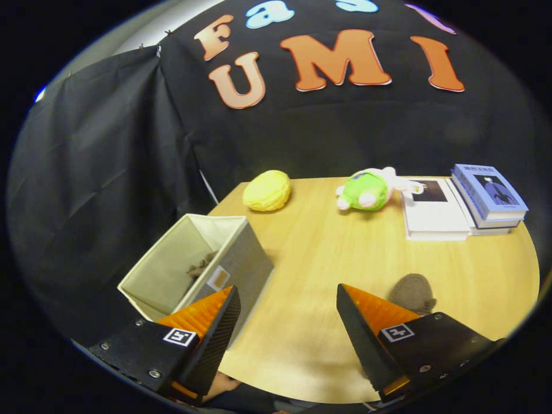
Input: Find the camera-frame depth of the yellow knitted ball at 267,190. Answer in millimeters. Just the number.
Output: 584
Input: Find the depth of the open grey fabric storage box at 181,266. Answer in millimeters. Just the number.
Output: 359
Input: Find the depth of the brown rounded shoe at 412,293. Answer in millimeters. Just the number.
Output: 232
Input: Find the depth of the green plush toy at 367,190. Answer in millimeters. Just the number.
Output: 424
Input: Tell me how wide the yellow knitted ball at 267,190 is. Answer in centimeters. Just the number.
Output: 15.1
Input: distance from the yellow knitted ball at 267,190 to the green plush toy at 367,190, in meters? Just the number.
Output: 0.294
